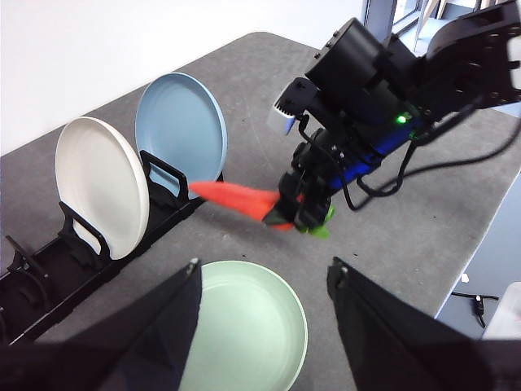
Given the gripper's current pointing direction, how far ahead of the fingertips is the green plate at 249,322? Roughly is fine. Answer in a sentence.
Depth-wise, along the approach, the green plate at 249,322 lies in front of the fingers by 27 centimetres.
Tell me the sideways offset of the carrot at 235,199 relative to the end effector. Roughly is fine. Answer in a sentence.
The side-to-side move that centers the gripper on the carrot at 235,199 is 4 centimetres to the left.
right of the claw: the green plate at 249,322? (yes/no)
No
In the gripper frame, how far must I translate up or down so I'm aligned with the green plate at 249,322? Roughly is fine. Answer in a sentence.
Seen from the wrist camera, the green plate at 249,322 sits off the gripper axis vertically, at 25 centimetres down.
What's the approach-axis offset to the carrot at 235,199 from the fingertips? Roughly is fine. Answer in a sentence.
For the fingertips to be even with the carrot at 235,199, the arm must advance 33 centimetres.
